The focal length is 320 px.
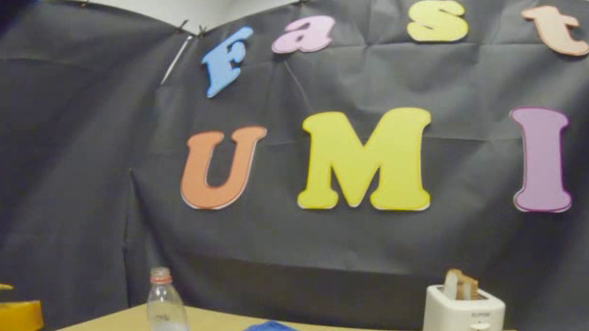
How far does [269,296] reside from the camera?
2.704ft

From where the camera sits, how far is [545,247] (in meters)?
0.55

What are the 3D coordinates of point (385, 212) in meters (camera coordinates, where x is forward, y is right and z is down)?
(0.749, 0.223, 0.127)

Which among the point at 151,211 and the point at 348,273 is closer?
the point at 348,273

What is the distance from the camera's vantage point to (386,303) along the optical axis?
0.69 m

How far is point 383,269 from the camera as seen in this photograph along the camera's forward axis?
27.85 inches

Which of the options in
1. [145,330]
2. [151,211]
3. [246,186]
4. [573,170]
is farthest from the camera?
[151,211]

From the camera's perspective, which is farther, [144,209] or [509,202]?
[144,209]

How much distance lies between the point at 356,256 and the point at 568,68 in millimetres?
837

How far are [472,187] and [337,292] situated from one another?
17.95 inches

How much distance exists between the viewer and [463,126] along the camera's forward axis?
0.71 meters

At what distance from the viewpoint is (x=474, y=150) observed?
68.0cm

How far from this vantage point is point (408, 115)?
0.78 metres

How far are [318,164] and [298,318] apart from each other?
0.48 m

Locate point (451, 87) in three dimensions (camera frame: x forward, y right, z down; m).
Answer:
(0.759, 0.388, -0.264)

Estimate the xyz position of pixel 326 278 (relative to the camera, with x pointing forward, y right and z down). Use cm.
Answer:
(76.3, 7.9, 32.7)

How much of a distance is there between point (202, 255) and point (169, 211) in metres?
0.22

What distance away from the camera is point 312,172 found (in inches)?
34.17

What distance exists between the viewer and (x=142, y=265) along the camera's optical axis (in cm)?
103.0

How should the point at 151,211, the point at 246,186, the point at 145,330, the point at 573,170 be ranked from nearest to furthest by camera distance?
1. the point at 573,170
2. the point at 145,330
3. the point at 246,186
4. the point at 151,211

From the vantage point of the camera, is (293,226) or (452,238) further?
(293,226)

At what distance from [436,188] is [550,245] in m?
0.32

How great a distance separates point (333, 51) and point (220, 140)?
477 millimetres
